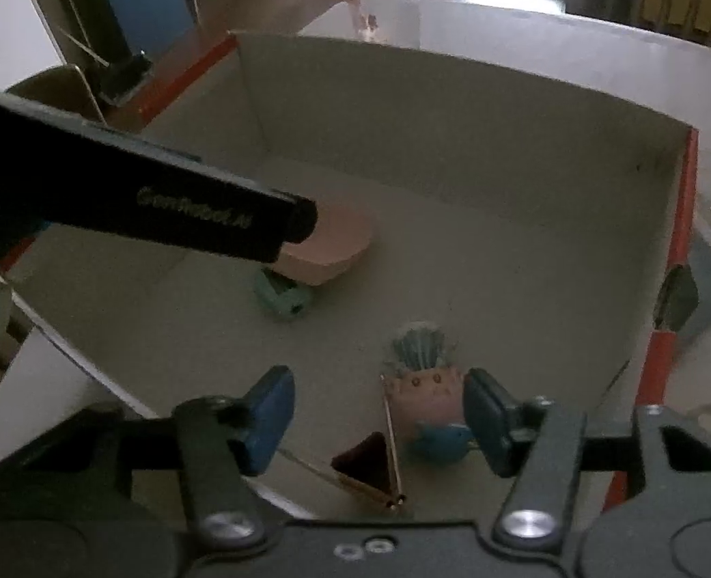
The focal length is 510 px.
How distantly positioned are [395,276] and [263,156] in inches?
5.94

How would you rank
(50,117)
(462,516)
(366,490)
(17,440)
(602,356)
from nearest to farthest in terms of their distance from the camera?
(50,117)
(366,490)
(462,516)
(602,356)
(17,440)

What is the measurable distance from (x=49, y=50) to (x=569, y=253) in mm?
2048

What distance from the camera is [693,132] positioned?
0.188 m

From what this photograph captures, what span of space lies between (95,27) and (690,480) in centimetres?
242.0

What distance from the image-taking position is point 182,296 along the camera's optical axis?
0.318 meters

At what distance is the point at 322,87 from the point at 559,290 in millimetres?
188

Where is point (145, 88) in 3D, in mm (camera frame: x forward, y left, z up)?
(1963, 926, 856)

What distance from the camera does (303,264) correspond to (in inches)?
10.76

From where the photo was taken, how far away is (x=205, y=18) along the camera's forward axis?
7.562 ft

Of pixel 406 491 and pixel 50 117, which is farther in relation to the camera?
pixel 406 491

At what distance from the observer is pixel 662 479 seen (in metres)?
0.062

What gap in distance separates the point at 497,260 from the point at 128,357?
0.234m

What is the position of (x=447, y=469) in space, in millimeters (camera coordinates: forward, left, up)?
(230, -43, -86)

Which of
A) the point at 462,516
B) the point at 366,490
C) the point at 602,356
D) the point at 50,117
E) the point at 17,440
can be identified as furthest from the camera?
the point at 17,440

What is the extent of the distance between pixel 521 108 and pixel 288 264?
149mm

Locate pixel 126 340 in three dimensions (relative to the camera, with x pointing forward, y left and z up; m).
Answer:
(0.304, 0.148, -0.034)

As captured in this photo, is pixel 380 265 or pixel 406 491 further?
pixel 380 265

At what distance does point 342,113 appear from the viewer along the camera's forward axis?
309 millimetres

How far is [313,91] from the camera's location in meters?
0.307

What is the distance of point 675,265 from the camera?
0.155 metres

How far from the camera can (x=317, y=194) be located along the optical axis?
34.6 centimetres

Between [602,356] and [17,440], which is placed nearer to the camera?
[602,356]
